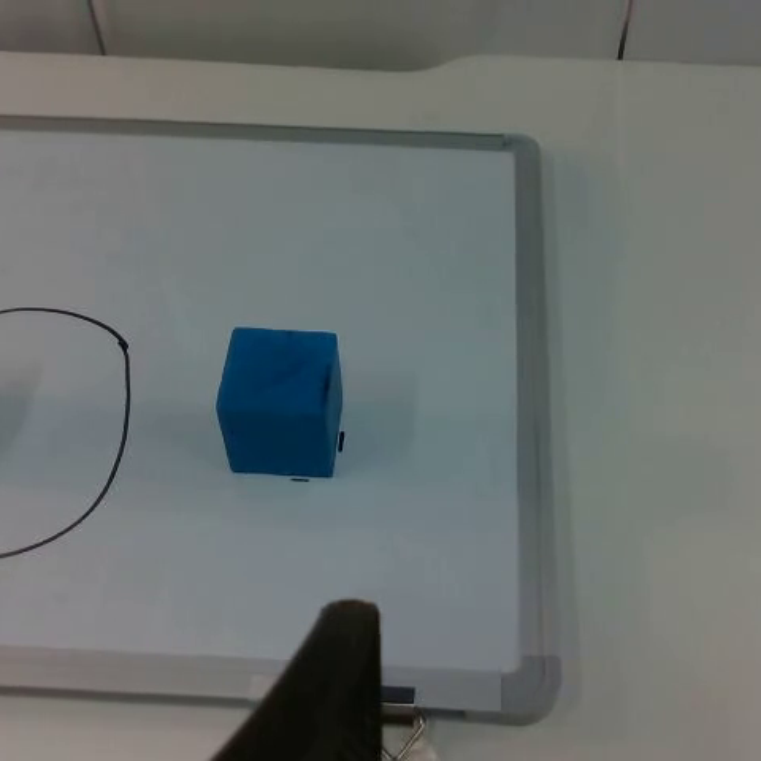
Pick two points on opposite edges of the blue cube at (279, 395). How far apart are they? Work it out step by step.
Physical span ≈ 6.8 cm
Opposite edges: (279, 330), (279, 474)
Span in the image = 474 - 330 = 144 px
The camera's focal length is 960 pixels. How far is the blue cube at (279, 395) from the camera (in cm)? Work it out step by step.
Depth = focal length * physical span / span in the image = 960 * 6.8 / 144 = 45.3 cm
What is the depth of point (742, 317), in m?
0.54
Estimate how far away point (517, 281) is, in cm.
55.2
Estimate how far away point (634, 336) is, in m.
0.53
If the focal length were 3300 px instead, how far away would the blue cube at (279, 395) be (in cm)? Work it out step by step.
Depth = focal length * physical span / span in the image = 3300 * 6.8 / 144 = 155.8 cm
